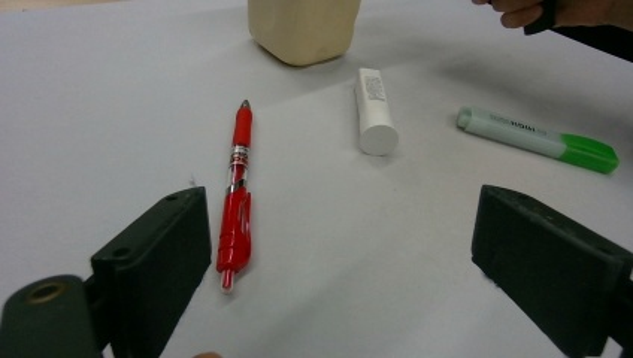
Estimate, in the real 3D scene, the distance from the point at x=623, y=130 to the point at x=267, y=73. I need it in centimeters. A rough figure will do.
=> roughly 34 cm
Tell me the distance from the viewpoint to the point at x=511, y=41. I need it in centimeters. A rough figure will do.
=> roughly 44 cm
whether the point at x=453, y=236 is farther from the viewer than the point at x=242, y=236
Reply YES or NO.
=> YES
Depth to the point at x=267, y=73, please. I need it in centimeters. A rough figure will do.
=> roughly 29 cm
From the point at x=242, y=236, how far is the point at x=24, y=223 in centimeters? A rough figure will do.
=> roughly 11 cm
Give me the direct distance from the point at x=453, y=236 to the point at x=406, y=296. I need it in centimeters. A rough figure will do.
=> roughly 5 cm
